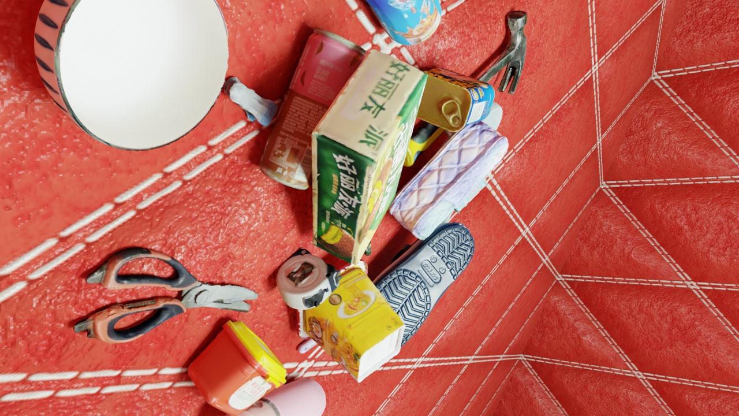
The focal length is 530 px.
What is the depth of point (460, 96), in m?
0.66
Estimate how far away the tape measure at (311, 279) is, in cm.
64.0
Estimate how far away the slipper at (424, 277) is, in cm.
85.8
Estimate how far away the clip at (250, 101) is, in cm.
47.4
